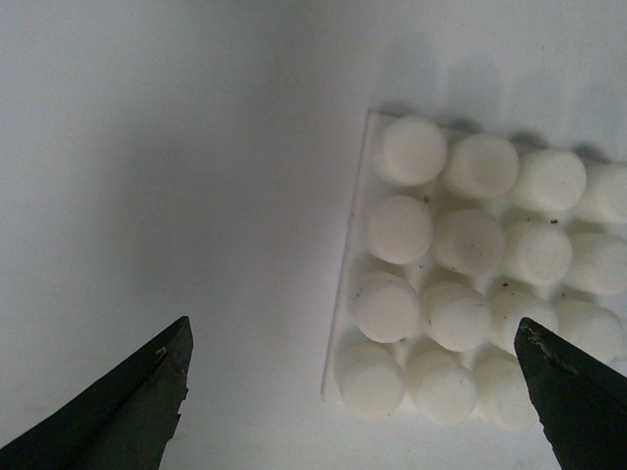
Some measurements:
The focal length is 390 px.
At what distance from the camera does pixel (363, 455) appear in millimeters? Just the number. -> 178
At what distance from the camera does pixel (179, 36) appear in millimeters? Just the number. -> 162
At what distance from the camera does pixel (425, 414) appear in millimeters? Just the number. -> 157
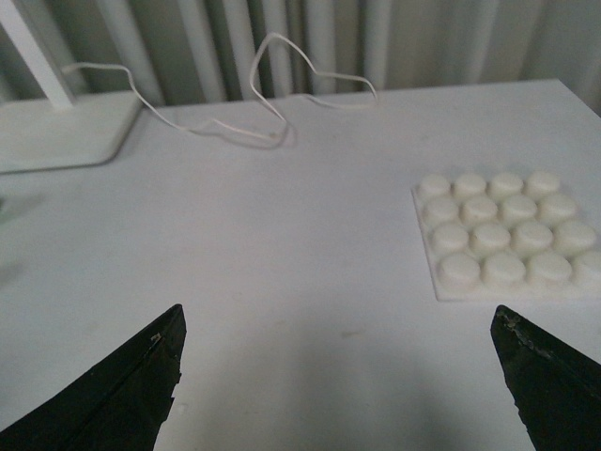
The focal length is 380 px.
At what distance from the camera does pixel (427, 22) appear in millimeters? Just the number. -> 495
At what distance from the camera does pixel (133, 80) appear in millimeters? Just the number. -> 536
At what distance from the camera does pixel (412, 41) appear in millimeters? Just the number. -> 507
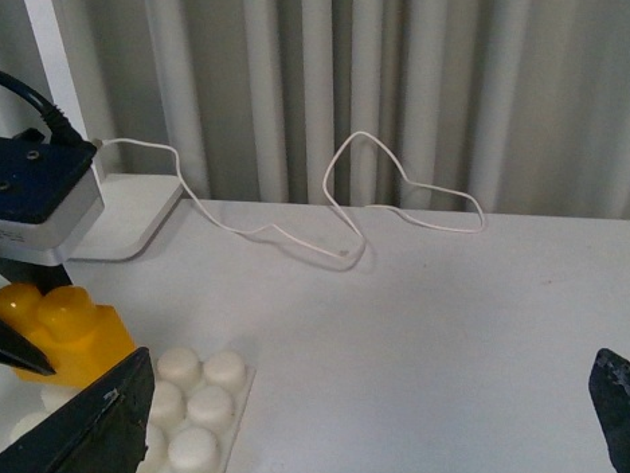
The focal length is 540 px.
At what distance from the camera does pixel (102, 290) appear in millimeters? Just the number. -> 464
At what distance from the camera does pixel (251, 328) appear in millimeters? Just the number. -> 418
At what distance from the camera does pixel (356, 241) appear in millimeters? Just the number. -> 527
